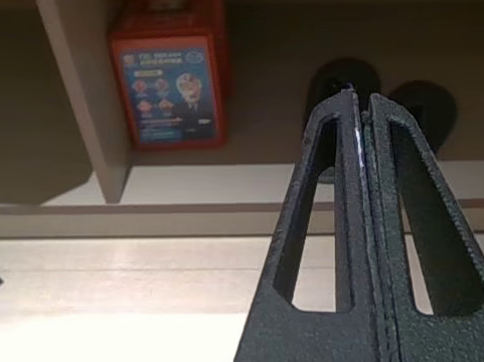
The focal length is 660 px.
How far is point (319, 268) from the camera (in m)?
0.894
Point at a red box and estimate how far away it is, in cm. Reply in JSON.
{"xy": [164, 49], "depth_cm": 87.2}
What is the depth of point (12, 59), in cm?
113.3
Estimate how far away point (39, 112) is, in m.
1.040
